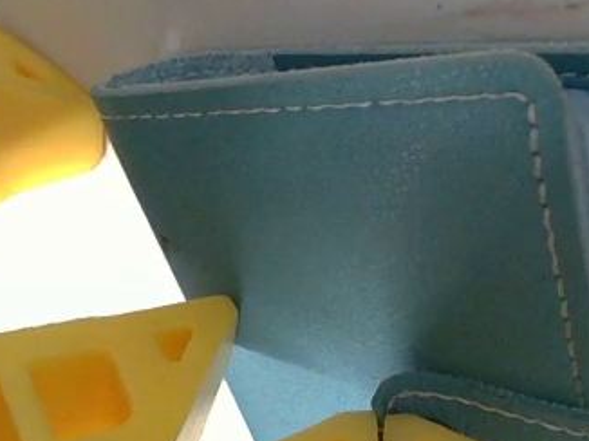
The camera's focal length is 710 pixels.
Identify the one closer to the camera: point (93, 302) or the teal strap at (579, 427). the teal strap at (579, 427)
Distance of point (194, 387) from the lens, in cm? approximately 9.1 cm
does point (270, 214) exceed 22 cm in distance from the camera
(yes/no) no
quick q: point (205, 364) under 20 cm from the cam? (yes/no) yes
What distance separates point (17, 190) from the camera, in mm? approximately 136 mm
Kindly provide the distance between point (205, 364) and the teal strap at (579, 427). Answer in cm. approximately 4.7 cm
